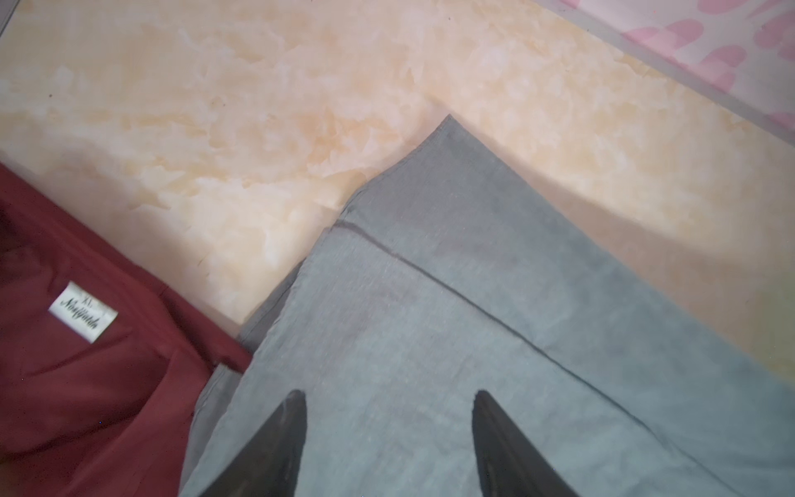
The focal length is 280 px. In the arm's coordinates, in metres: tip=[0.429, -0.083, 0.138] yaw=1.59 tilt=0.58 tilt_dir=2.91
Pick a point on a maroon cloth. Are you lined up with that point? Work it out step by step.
Maroon cloth: pixel (97, 402)
Where the gripper would land: (359, 334)
Error right in the image ~ -0.163 m
Error up in the image ~ -0.031 m
Image right, in the arm's axes = (cos(yaw), sin(yaw)) = (cos(1.59), sin(1.59)) = (-0.019, 1.000)
Image up, in the arm's axes = (-sin(yaw), cos(yaw)) = (-1.000, -0.019)
Move = error right * image right + error up * image up = -0.163 * (-0.019, 1.000) + (-0.031) * (-1.000, -0.019) = (0.034, -0.162) m
New position = tip + move = (0.429, -0.083) + (0.034, -0.162) = (0.463, -0.245) m
Length of the move = sqrt(0.034**2 + (-0.162)**2) = 0.166 m
Lined up (within 0.02 m)? 0.166 >= 0.02, so no
